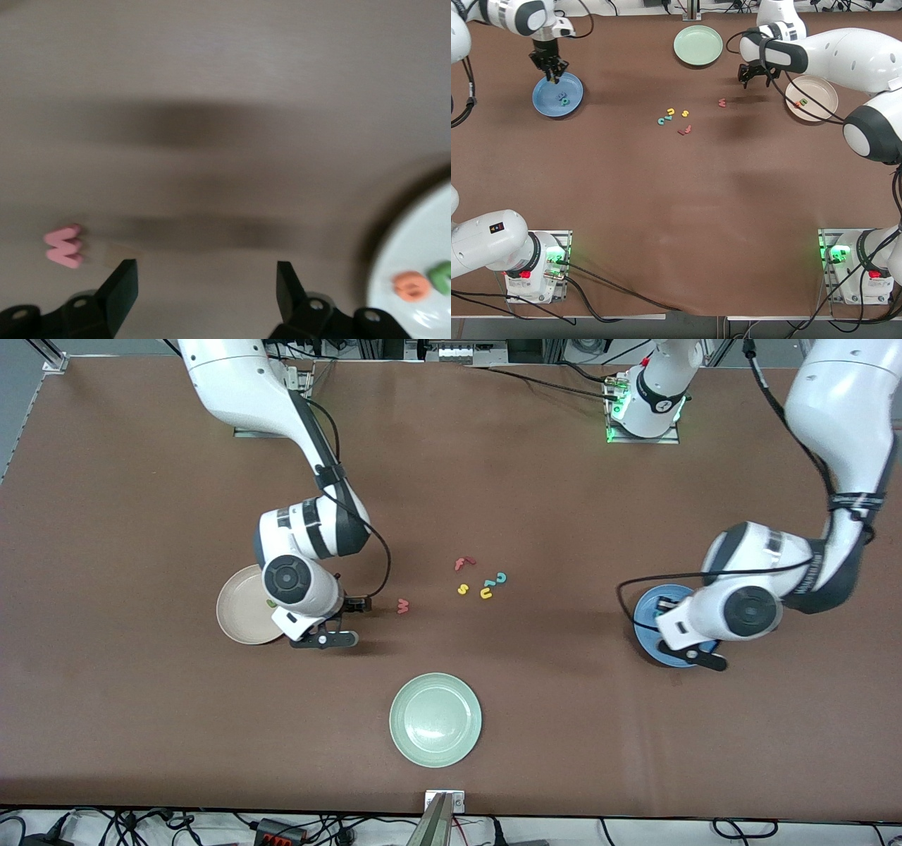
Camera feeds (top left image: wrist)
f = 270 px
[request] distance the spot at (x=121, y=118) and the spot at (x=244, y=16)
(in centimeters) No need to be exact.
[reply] Roughly 11 cm.
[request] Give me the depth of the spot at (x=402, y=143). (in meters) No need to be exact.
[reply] Roughly 0.20 m.
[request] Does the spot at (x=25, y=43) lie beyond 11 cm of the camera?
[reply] Yes.
